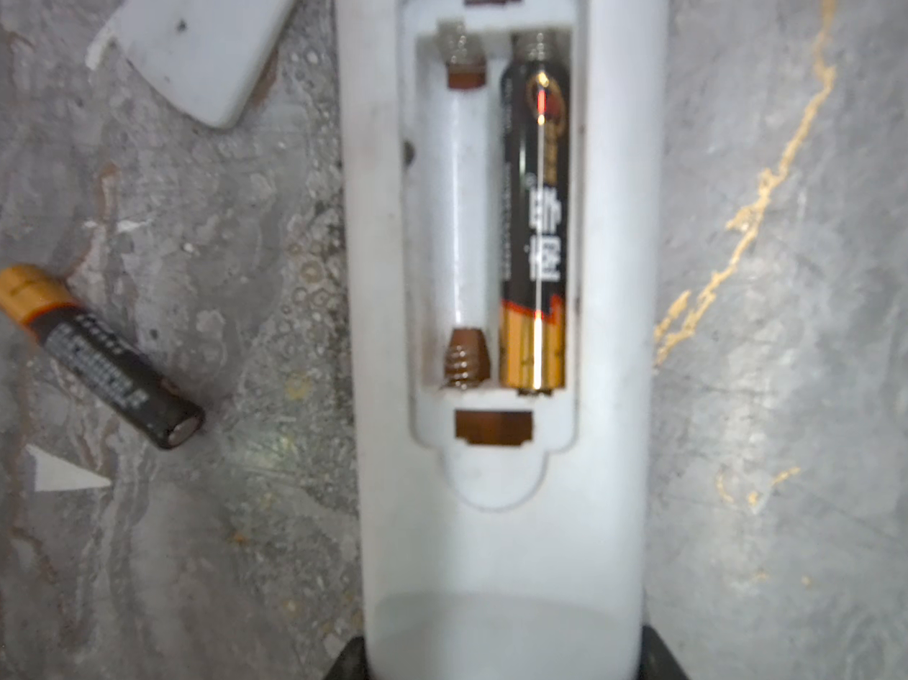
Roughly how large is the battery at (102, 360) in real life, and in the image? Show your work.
True span ≈ 4.8 cm
Edge pixels: (1, 271), (188, 437)
Span in pixels = √((188 − 1)² + (437 − 271)²) = 250 px
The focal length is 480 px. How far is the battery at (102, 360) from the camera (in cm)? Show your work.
Distance = focal length × true span / span in pixels = 480 × 4.8 / 250 = 9.2 cm
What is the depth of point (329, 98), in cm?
8.8
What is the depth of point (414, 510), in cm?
7.6
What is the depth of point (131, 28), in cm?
8.6
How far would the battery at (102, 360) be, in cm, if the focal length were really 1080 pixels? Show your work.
Distance = focal length × true span / span in pixels = 1080 × 4.8 / 250 = 20.7 cm
